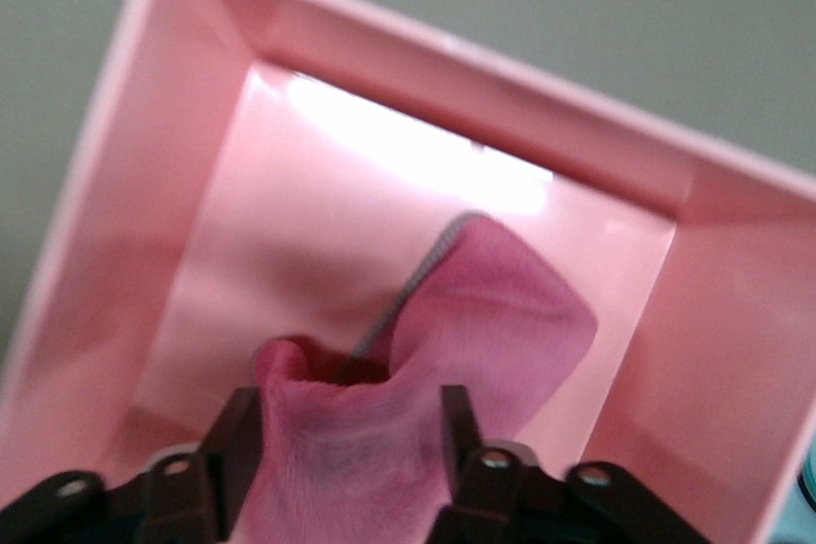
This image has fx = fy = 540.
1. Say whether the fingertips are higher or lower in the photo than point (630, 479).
higher
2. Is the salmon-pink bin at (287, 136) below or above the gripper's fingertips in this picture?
above
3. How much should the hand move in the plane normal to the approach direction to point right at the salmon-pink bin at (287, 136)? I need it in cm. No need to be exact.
left by 4 centimeters / up by 9 centimeters
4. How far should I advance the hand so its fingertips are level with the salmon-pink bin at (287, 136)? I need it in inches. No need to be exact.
around 4 inches
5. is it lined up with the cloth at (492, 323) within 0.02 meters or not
no
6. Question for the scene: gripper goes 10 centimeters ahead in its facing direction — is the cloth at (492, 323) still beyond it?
no
